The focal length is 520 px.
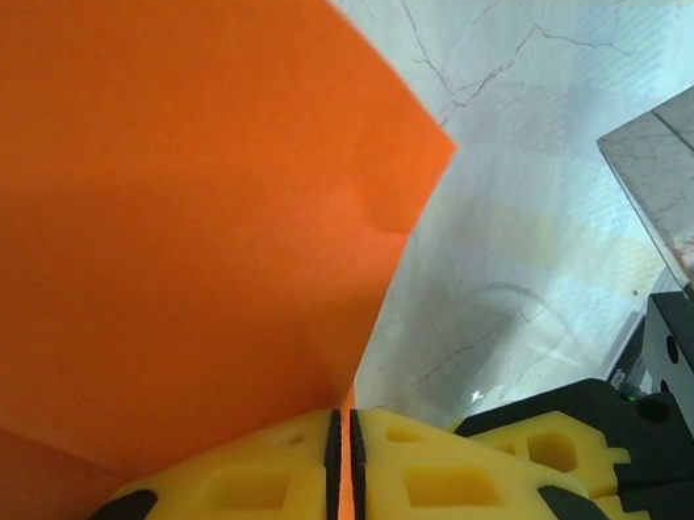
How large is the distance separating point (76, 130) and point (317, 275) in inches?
1.64

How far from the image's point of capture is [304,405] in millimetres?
89

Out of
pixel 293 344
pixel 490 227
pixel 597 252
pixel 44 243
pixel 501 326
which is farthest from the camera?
pixel 597 252

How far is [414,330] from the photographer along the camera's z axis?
116 mm

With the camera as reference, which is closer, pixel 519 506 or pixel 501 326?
pixel 519 506

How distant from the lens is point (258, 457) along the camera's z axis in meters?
0.072

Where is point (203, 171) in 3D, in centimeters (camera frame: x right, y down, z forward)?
(-1.7, -1.0, 6.0)

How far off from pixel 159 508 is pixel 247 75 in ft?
0.170

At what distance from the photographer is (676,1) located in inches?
8.04

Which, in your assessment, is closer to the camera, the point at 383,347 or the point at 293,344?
the point at 293,344

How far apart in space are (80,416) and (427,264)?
73 millimetres

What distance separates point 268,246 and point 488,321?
96 millimetres

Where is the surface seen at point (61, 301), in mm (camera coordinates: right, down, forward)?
(-29, 4, 53)

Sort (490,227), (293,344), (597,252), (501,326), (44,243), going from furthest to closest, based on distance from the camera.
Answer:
(597,252) > (501,326) > (490,227) > (293,344) > (44,243)

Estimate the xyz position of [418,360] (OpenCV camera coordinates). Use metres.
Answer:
(0.017, 0.024, 0.123)

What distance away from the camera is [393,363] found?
0.372 feet

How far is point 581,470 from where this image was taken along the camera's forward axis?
0.104 metres

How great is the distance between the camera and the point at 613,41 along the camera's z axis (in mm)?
159

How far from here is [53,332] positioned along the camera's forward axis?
0.174 feet

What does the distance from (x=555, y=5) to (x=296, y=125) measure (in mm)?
88

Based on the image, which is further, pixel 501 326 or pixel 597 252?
pixel 597 252

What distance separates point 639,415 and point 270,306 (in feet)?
0.278

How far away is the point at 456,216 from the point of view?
0.114 meters
